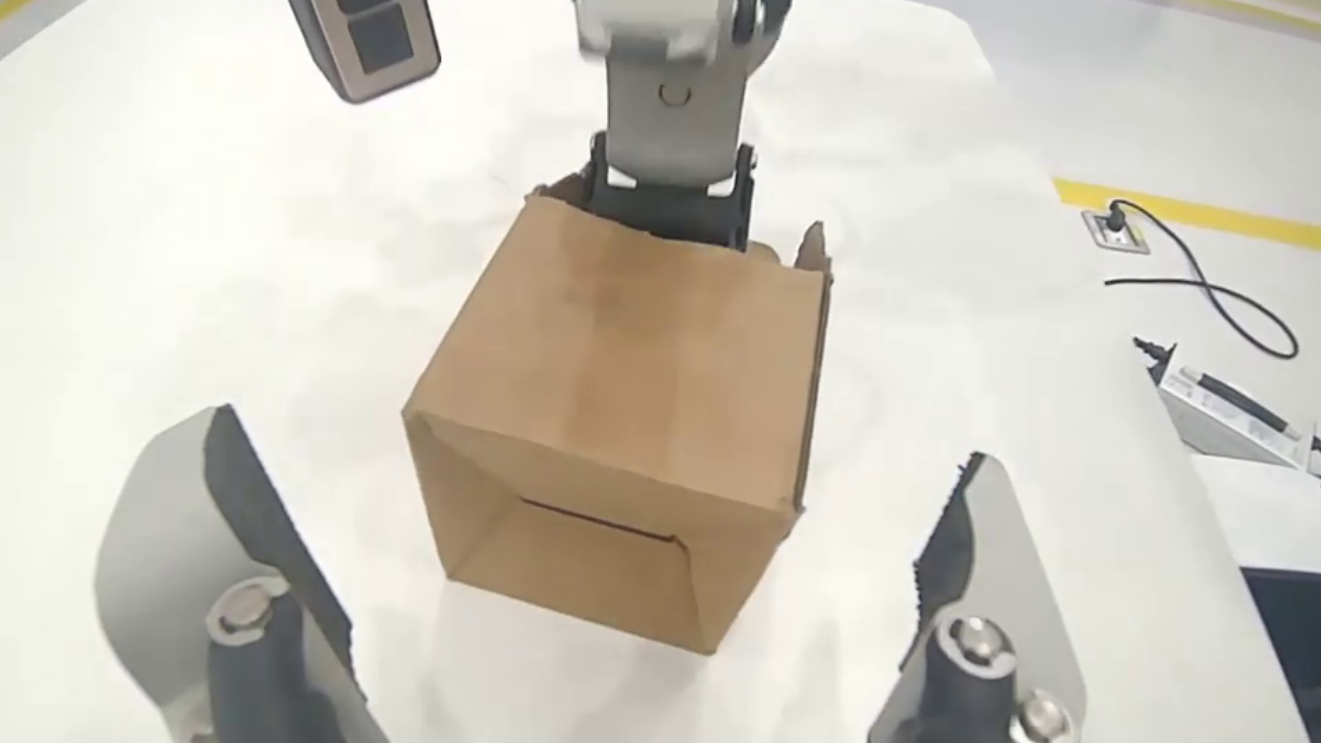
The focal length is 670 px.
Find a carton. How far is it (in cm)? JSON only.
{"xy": [621, 375], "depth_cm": 14.4}
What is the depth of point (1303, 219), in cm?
153.1
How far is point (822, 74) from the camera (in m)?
0.417
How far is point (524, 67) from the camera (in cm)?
38.0
